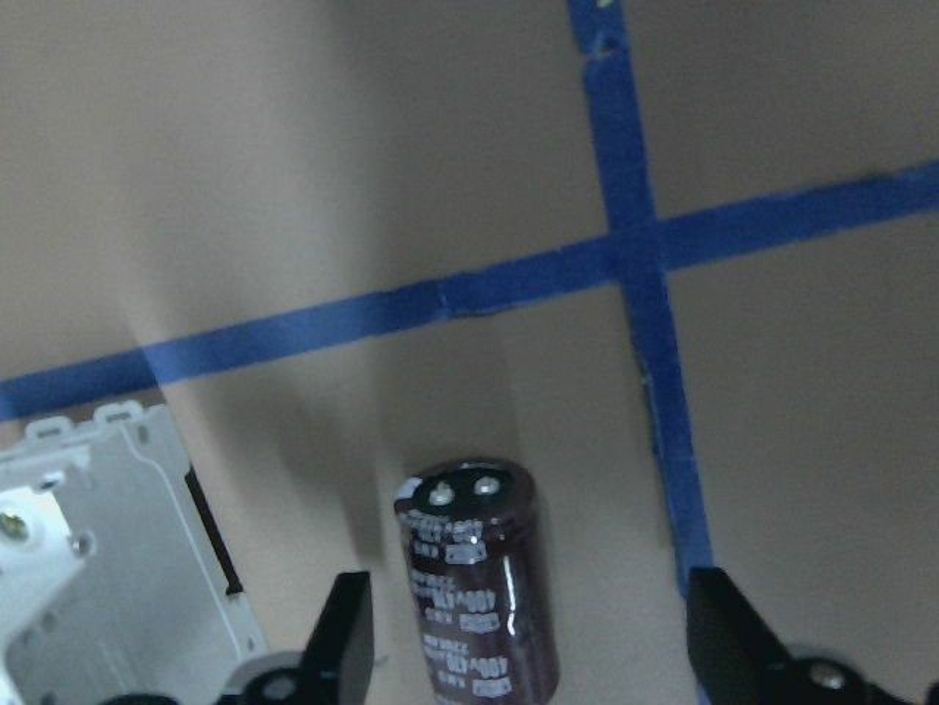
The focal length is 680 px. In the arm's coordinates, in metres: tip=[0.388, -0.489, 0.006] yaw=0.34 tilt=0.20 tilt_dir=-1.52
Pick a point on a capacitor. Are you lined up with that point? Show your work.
Capacitor: pixel (479, 580)
Spot straight below the gripper: (526, 598)
Error right in the picture: about -0.010 m
Error up in the picture: about 0.020 m
Picture right, in the arm's axes = (cos(yaw), sin(yaw)) = (cos(0.34), sin(0.34)) = (0.943, 0.333)
Picture up, in the arm's axes = (-sin(yaw), cos(yaw)) = (-0.333, 0.943)
Move = error right * picture right + error up * picture up = -0.010 * (0.943, 0.333) + 0.020 * (-0.333, 0.943) = (-0.016, 0.016) m
New position = tip + move = (0.388, -0.489) + (-0.016, 0.016) = (0.372, -0.473) m
Distance to move = sqrt((-0.016)^2 + 0.016^2) = 0.023 m
Lined up (within 0.02 m)? 0.023 >= 0.02, so no
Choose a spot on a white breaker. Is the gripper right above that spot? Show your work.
White breaker: pixel (87, 573)
Spot straight below the gripper: (526, 598)
Error right in the picture: about -0.079 m
Error up in the picture: about 0.031 m
Picture right, in the arm's axes = (cos(yaw), sin(yaw)) = (cos(0.34), sin(0.34)) = (0.943, 0.333)
Picture up, in the arm's axes = (-sin(yaw), cos(yaw)) = (-0.333, 0.943)
Move = error right * picture right + error up * picture up = -0.079 * (0.943, 0.333) + 0.031 * (-0.333, 0.943) = (-0.085, 0.003) m
New position = tip + move = (0.388, -0.489) + (-0.085, 0.003) = (0.303, -0.486) m
Distance to move = sqrt((-0.085)^2 + 0.003^2) = 0.085 m
Lined up (within 0.02 m)? 0.085 >= 0.02, so no
